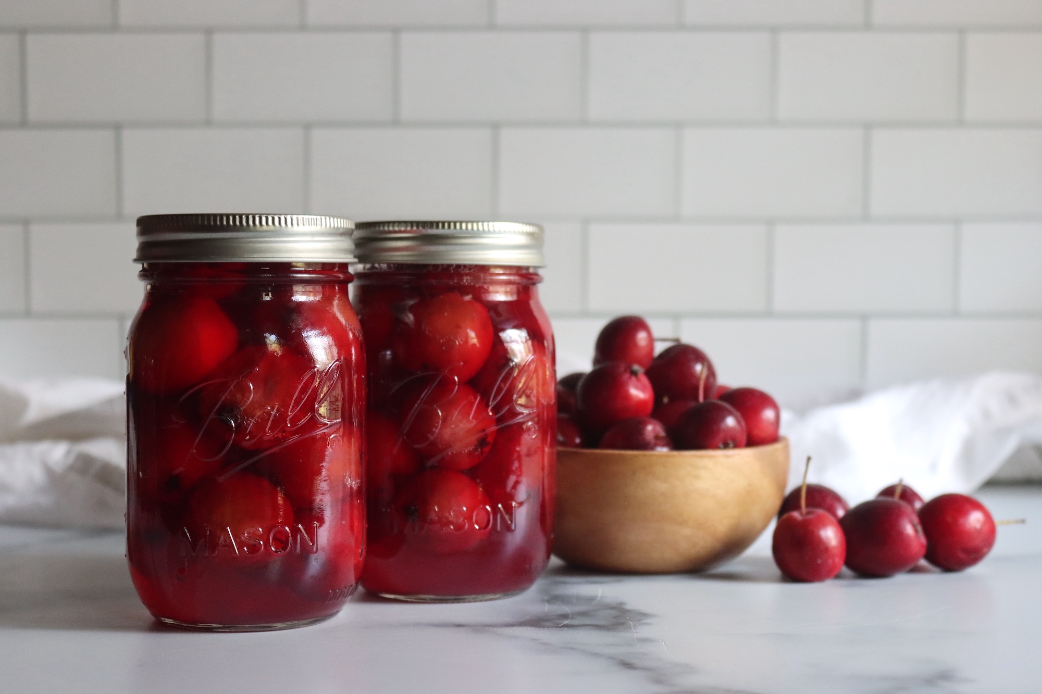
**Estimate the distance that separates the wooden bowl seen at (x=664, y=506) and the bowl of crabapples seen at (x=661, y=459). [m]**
0.018 metres

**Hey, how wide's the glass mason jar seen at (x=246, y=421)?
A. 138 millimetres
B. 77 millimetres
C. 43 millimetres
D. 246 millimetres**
B

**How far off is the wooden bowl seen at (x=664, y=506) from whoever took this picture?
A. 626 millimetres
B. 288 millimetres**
A

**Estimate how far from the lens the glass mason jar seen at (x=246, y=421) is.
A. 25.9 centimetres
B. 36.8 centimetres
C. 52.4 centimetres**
C

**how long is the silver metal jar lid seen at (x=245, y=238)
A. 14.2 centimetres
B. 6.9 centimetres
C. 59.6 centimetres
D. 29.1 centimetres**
B

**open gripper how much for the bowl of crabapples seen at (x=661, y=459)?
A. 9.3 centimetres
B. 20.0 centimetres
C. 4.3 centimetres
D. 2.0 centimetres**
A

